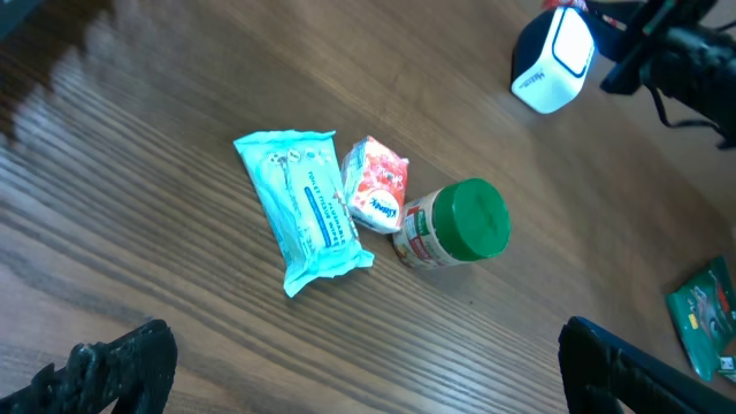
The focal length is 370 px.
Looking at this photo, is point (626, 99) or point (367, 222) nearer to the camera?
point (367, 222)

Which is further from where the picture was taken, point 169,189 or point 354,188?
point 354,188

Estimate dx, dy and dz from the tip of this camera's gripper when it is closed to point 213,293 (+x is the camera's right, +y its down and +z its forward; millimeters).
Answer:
(-107, 26, 164)

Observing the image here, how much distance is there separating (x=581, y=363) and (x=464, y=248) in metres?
0.205

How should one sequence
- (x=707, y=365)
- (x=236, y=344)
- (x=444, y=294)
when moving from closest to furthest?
(x=236, y=344) < (x=444, y=294) < (x=707, y=365)

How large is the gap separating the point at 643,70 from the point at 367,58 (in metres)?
0.270

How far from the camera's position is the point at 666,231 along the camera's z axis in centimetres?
68.8

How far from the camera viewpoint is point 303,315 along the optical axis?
289 millimetres

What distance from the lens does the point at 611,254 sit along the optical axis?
56.0 cm

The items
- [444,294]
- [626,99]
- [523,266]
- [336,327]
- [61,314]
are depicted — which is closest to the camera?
[61,314]

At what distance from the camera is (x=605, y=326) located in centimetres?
50.4

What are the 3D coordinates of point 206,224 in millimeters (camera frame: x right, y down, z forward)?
(-117, 12, 268)

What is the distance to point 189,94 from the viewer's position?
0.285 metres

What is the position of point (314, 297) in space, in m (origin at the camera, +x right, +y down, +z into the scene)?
(-0.043, 0.071, 0.297)

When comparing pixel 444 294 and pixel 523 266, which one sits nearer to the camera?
pixel 444 294

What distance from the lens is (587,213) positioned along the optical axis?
0.552m

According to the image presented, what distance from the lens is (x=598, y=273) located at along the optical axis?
1.730 ft

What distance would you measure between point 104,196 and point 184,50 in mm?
131

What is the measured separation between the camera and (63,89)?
9.55 inches

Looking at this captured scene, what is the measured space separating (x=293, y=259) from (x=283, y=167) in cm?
6.9

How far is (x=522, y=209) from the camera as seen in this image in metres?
0.470

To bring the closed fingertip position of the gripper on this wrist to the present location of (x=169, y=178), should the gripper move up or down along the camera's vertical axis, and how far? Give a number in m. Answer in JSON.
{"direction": "up", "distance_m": 0.054}

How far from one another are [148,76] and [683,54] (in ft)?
1.454

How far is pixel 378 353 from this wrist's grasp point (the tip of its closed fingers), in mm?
237

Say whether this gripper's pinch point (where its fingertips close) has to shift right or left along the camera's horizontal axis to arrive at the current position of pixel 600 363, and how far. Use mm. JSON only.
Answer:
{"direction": "right", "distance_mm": 49}

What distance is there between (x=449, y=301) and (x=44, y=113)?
1.150 ft

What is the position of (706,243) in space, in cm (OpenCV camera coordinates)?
(71.6, 7.4, 78.2)
